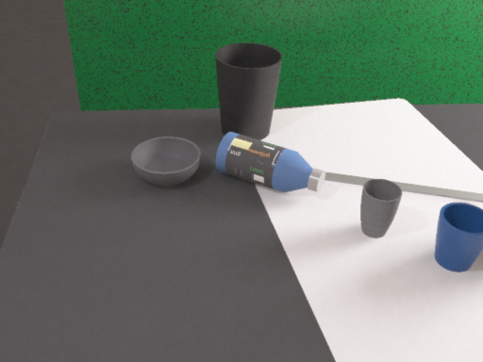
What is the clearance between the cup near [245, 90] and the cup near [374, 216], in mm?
221 mm

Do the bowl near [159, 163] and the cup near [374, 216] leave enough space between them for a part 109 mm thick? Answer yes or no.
yes

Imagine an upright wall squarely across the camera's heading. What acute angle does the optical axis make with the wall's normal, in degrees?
35 deg

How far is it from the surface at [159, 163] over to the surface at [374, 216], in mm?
308 mm

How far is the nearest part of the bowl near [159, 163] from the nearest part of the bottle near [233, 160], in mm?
21 mm

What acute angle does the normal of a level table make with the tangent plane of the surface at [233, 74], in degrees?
4 deg

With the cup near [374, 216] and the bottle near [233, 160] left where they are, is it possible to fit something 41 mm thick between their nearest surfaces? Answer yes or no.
yes

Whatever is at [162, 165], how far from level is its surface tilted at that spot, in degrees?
0 deg

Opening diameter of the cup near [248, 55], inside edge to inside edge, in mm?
94 mm

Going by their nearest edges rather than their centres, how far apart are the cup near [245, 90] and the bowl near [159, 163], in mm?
84 mm

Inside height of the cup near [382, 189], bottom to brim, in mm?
61 mm

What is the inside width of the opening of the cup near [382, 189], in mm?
43 mm

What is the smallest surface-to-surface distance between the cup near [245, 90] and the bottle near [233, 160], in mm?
48 mm

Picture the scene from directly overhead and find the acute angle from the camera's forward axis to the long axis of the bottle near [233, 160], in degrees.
63 deg

